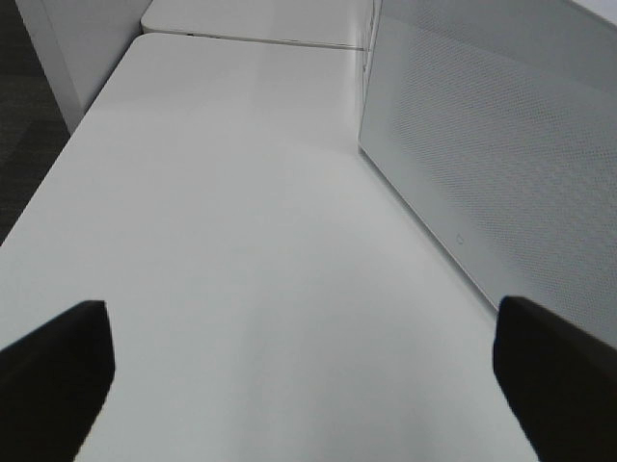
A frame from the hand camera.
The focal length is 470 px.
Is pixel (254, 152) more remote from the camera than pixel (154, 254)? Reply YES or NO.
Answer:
YES
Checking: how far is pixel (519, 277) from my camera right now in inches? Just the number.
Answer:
14.1
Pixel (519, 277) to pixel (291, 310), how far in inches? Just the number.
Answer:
7.1
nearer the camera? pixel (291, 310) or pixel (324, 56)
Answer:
pixel (291, 310)
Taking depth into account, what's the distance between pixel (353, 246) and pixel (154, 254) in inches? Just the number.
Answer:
7.2
